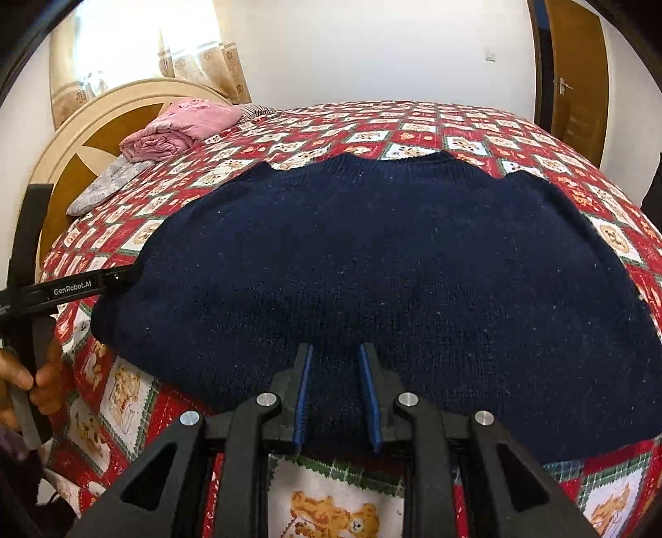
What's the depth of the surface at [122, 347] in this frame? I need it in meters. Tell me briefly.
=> From the viewpoint of this photo, the surface at [122, 347] is 0.149 meters away.
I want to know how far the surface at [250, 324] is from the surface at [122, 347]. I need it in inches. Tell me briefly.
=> The distance from the surface at [250, 324] to the surface at [122, 347] is 5.0 inches.
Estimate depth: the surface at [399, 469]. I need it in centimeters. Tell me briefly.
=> The distance from the camera to the surface at [399, 469] is 9.3 centimeters.
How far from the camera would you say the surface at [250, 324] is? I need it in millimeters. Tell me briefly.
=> From where the picture was taken, the surface at [250, 324] is about 138 millimeters away.
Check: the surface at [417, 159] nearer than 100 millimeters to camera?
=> No.
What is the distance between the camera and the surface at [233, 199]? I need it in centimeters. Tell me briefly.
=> The camera is separated from the surface at [233, 199] by 24.2 centimeters.
